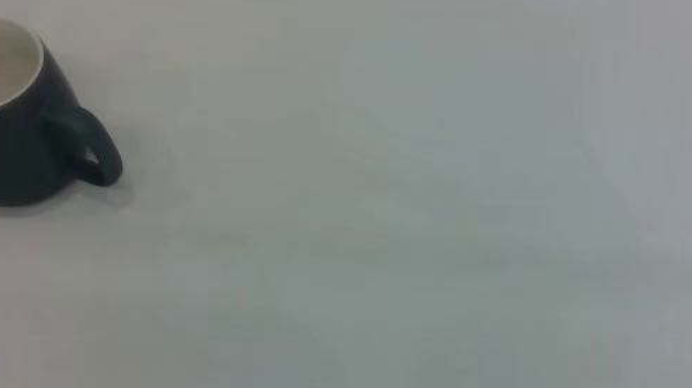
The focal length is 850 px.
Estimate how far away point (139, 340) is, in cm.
51.5
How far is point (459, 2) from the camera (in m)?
0.66
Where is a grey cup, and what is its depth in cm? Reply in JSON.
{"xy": [2, 120], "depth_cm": 49.0}
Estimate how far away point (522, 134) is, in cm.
59.4
